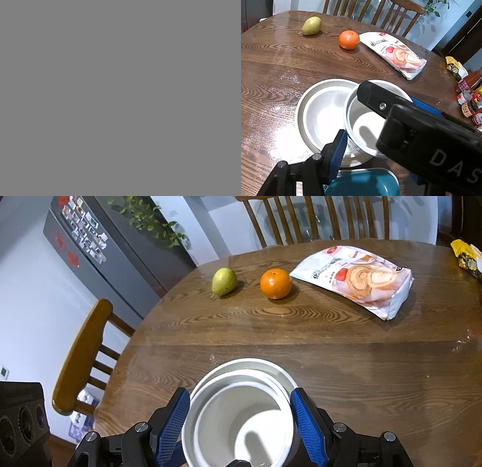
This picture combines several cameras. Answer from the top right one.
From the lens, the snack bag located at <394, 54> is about 0.345 metres away.
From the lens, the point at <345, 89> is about 0.214 metres away.
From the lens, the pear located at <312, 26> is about 0.303 metres away.
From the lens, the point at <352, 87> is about 0.220 metres away.
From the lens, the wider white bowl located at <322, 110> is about 0.200 metres away.
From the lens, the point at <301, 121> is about 0.159 metres away.
